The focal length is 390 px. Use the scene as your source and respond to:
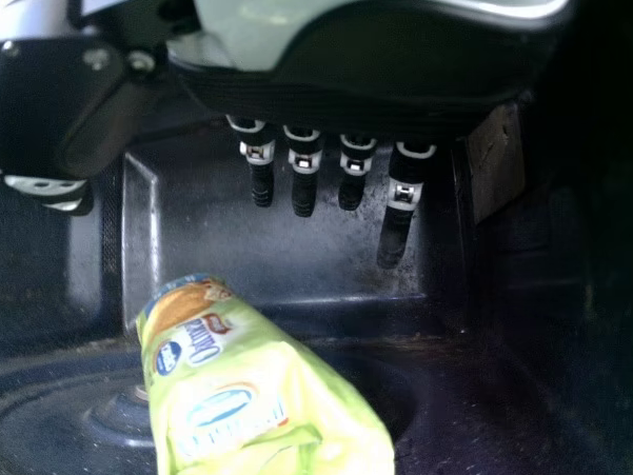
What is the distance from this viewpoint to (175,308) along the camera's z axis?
5.63 inches

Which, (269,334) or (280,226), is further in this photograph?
(280,226)

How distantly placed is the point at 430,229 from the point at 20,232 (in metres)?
0.323

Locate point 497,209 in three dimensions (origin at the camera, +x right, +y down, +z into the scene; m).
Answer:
(0.074, -0.011, 0.149)

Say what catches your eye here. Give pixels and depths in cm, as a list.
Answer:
- packet (249,393): 9.2 cm

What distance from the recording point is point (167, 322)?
5.27 inches

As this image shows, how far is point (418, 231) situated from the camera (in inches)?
12.01

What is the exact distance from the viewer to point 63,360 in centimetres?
25.0

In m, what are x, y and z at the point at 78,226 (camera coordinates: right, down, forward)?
(-0.210, -0.008, 0.314)

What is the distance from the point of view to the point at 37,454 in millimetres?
114

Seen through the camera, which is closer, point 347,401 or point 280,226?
point 347,401

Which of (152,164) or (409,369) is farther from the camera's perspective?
(152,164)

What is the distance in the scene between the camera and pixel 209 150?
0.343m

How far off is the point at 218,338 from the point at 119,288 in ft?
0.935

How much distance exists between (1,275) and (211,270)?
0.585ft

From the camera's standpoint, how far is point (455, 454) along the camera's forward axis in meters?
0.099

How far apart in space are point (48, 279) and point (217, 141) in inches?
7.32

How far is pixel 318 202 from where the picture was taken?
1.076 feet
